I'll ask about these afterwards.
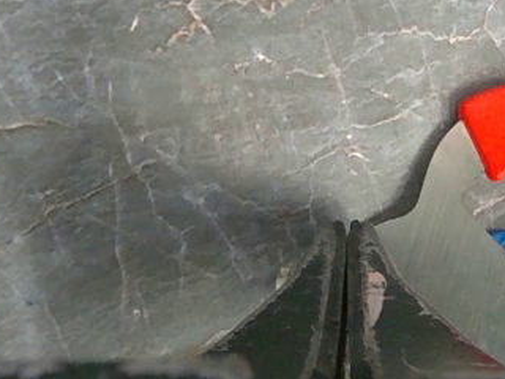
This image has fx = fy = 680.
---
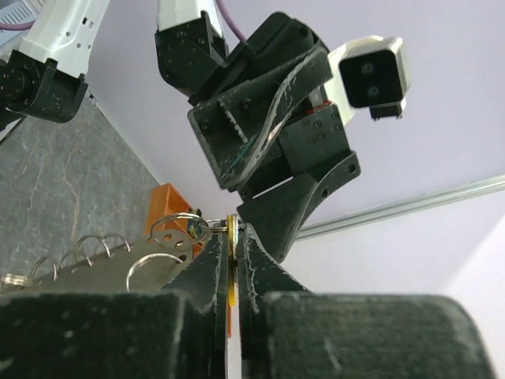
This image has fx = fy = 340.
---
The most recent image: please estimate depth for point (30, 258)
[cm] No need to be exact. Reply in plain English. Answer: The depth is 46 cm.
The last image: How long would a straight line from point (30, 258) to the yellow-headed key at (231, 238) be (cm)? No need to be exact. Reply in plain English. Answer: Looks like 45 cm.
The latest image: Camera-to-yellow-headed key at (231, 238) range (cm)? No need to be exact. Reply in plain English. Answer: 12 cm from the camera.
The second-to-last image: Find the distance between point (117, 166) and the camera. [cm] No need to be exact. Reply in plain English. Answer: 13 cm, roughly.
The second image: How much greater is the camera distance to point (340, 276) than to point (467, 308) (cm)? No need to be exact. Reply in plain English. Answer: Depth difference is 16 cm.
